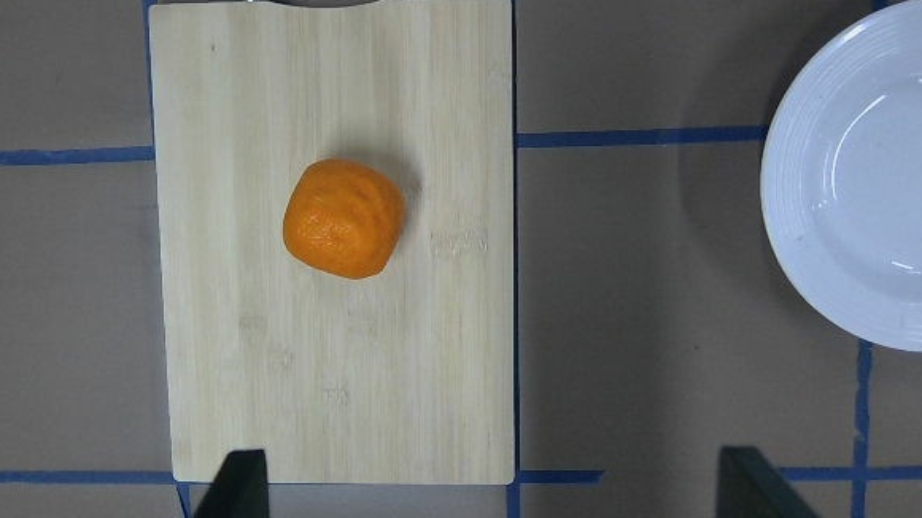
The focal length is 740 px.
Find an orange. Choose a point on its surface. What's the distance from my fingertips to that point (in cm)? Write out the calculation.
Where the fingertips would meet: at (485, 467), depth ≈ 16.0 cm
Orange: at (344, 218), depth ≈ 43.0 cm
Forward = object depth - fingertip depth = 43.0 - 16.0 = 27.0 cm
Right of the fingertips ≈ -6.2 cm
Down from the fingertips ≈ -4.9 cm
Straight-line distance = √(forward² + right² + down²) = √(27.0² + (-6.2)² + (-4.9)²) = 28.1 cm
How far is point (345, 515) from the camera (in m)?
0.53
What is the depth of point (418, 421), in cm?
51.3
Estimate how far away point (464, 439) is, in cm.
51.2
